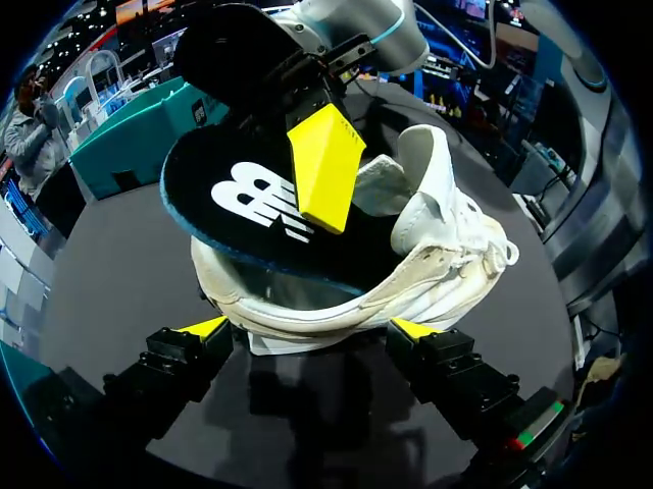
The picture puts the spot at (498, 257) at a depth of 14 centimeters.
Between the spot at (293, 91) and the spot at (186, 98), the one that comes first in depth is the spot at (293, 91).
A straight line from the spot at (194, 246) to the spot at (295, 313) would be 6 centimeters long.
Comparing the spot at (295, 313) and the spot at (487, 269), the smaller distance from the camera belongs to the spot at (295, 313).
The spot at (194, 246) sits 9 centimeters from the camera.
